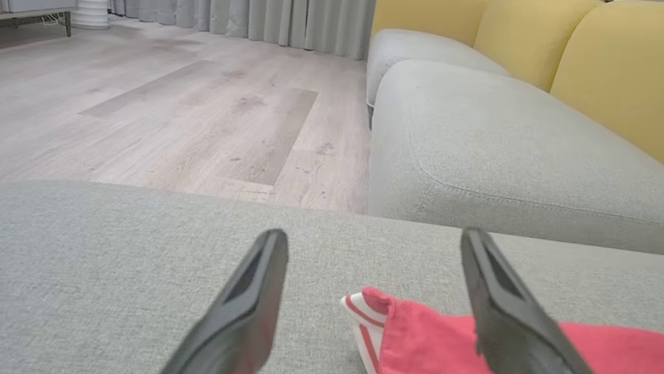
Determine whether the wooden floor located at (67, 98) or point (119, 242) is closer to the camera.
It's point (119, 242).
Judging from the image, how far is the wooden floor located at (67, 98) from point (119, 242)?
roughly 63.4 inches
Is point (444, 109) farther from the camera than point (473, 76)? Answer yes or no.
no
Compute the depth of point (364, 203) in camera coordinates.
About 47.9 inches from the camera.
